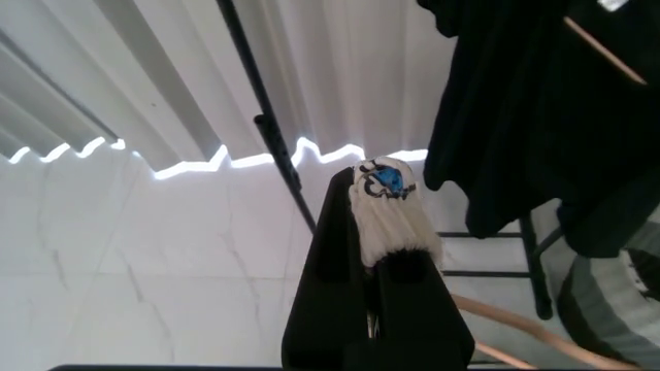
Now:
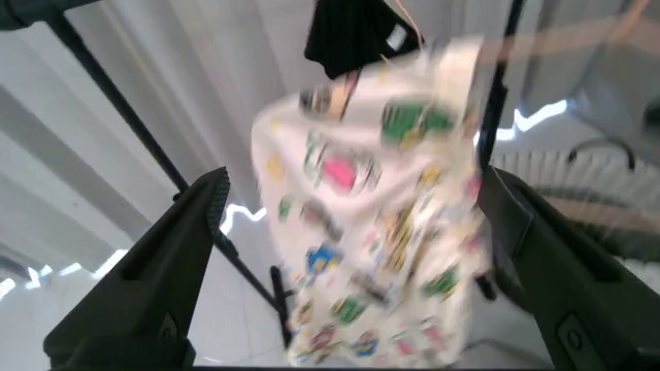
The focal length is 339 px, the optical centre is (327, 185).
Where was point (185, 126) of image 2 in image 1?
[281, 42]
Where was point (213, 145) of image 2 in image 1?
[304, 71]
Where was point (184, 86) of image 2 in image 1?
out of view
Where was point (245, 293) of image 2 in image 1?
[296, 226]
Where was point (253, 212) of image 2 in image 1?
[322, 153]
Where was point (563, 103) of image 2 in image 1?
out of view
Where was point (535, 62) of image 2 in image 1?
out of view
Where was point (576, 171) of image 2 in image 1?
out of view
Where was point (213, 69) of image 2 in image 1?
out of view
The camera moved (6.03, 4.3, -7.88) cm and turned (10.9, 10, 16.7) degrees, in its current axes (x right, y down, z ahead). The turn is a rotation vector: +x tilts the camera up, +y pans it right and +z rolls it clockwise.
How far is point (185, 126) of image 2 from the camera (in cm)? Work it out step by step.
Match in image 1: (281, 42)
Lens distortion: small
With the camera's turn undone = (281, 42) rotated by (-10.9, -10, -16.7) degrees = (193, 135)
Parallax in y = 135 - 126 = 9 px, too small to triangulate
Depth by eye: about 113.1 cm
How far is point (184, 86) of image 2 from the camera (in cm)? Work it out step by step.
Match in image 1: out of view, so can't triangulate
Depth by eye: about 102.2 cm
